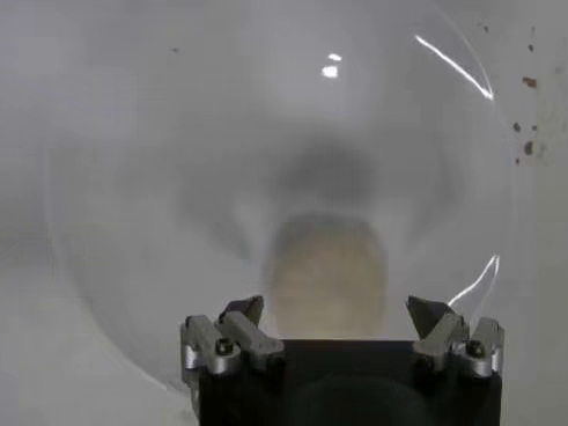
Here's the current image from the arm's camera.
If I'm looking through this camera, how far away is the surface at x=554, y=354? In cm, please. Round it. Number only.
29

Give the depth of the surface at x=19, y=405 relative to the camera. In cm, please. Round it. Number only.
25

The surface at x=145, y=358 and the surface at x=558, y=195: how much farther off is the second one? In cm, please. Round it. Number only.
7

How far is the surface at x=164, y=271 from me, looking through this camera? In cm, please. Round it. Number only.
25

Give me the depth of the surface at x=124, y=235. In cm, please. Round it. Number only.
25

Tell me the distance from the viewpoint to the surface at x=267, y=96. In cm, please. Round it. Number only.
27

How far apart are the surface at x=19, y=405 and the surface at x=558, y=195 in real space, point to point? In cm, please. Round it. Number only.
42

